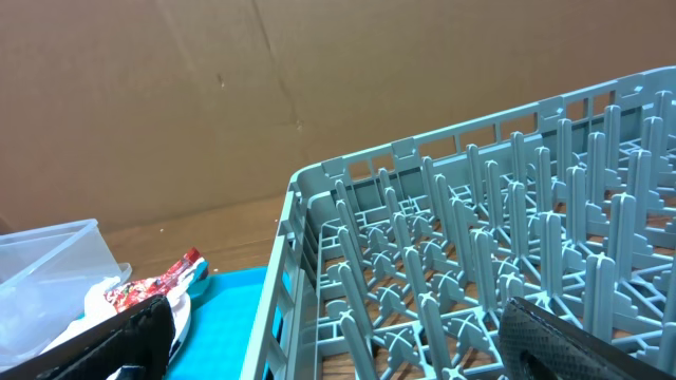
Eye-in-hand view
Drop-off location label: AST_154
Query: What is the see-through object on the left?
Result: A clear plastic container
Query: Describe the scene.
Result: A grey plastic rack with rows of upright pegs sits on a brown wooden surface. To its left are a clear plastic container, a bright blue item and a crumpled red and white item. Two dark gripper fingers show at the bottom edge, and a plain brown surface fills the background.
Query: Please estimate how far the spot at (x=296, y=190) lies from the rack near (x=476, y=232). (in mm) Reply in plain English.
Result: Straight-line distance, the spot at (x=296, y=190) to the rack near (x=476, y=232): 240 mm.
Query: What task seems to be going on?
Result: Possibly loading or unloading a dish rack
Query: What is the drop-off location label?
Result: The drop-off location label is AST_154.
